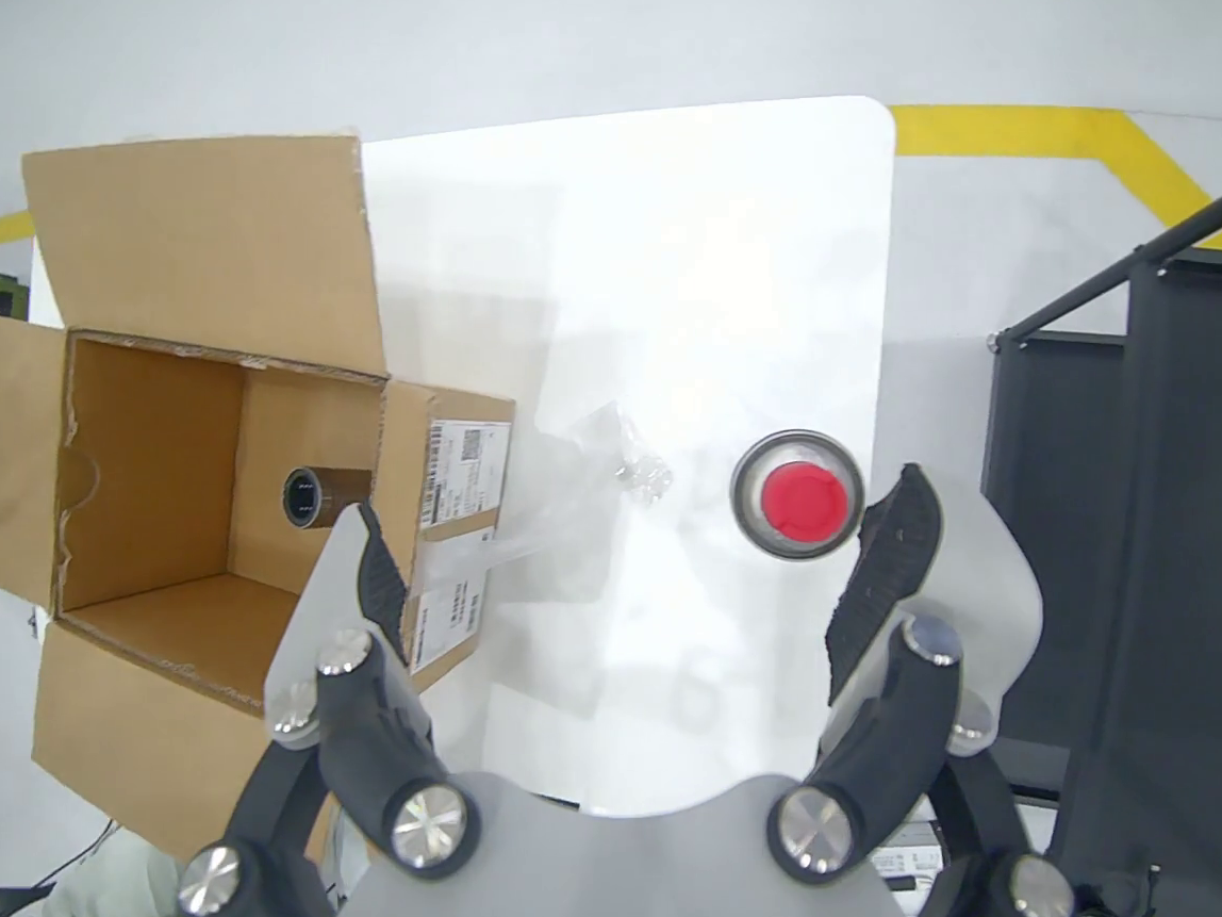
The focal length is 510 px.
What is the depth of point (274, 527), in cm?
49.8
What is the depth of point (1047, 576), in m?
0.85
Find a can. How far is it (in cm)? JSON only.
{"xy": [795, 505], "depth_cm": 20.7}
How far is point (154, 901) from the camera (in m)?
0.69
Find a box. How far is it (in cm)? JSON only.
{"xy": [194, 244], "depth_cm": 27.5}
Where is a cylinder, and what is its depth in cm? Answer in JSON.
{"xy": [304, 496], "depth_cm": 40.6}
